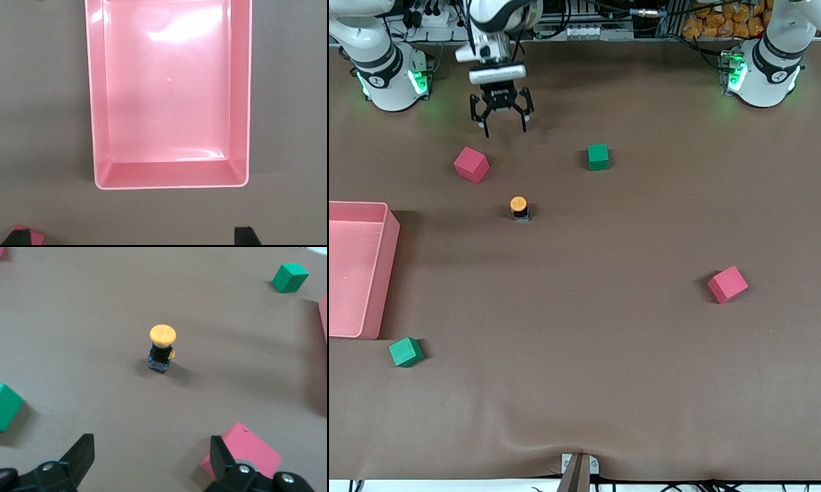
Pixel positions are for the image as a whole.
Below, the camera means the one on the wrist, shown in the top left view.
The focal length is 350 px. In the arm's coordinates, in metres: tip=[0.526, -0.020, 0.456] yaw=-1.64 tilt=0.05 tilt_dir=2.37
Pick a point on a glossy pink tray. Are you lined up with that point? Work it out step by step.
Glossy pink tray: pixel (92, 88)
Spot straight below the gripper: (156, 100)
Offset right in the image ≈ -0.096 m
Offset up in the image ≈ 0.030 m
Image right, in the arm's axes = (cos(yaw), sin(yaw)) = (cos(-1.64), sin(-1.64)) = (-0.069, -0.998)
Image up, in the arm's axes = (-sin(yaw), cos(yaw)) = (0.998, -0.069)
Move = offset right × image right + offset up × image up = -0.096 × (-0.069, -0.998) + 0.030 × (0.998, -0.069) = (0.037, 0.094) m
New position = tip + move = (0.526, -0.020) + (0.037, 0.094) = (0.563, 0.074) m
Distance to move = √(0.037² + 0.094²) = 0.101 m
Lined up (within 0.02 m)? 0.101 ≥ 0.02, so no
